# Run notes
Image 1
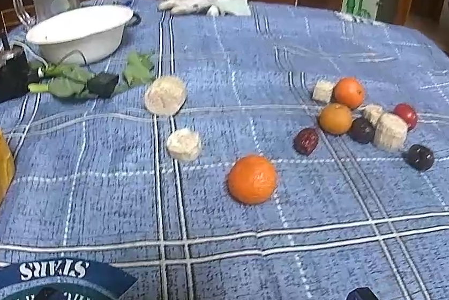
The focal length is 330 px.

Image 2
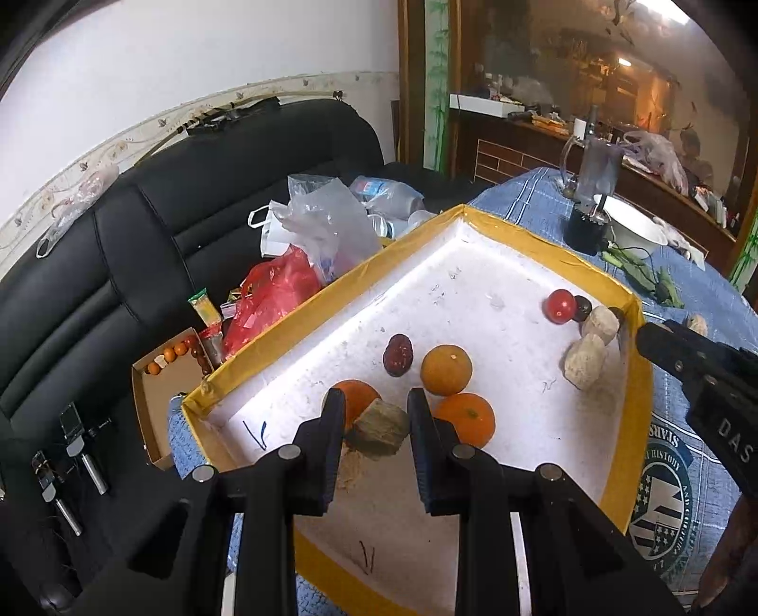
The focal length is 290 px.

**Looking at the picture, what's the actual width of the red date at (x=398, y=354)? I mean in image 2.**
0.8 inches.

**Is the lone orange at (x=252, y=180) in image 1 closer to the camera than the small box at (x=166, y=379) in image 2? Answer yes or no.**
Yes.

